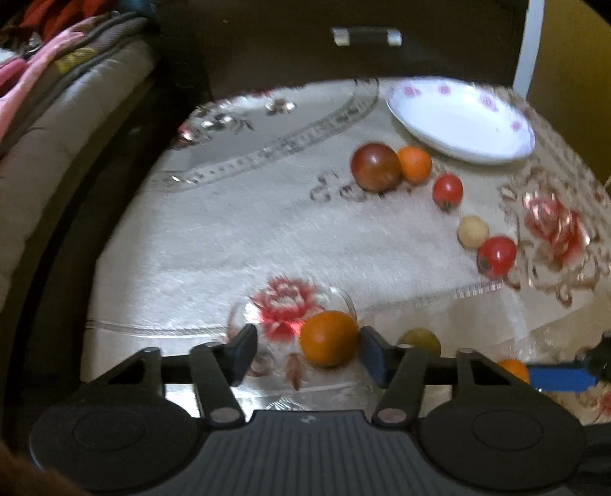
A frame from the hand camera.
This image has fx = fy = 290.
Input: The orange at 328,338 and the dark drawer cabinet at 367,38: which of them is farther from the lens? Format: JSON
Output: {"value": "dark drawer cabinet"}
Input: What's the depth to the surface at 313,326? [cm] Format: JSON
Output: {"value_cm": 14.8}
Input: distance camera the surface at 119,68
[cm] Format: JSON
Output: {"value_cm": 20.8}
Input: is the surface at 101,199 further away than 30 centimetres from cam
Format: JSON
Output: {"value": false}
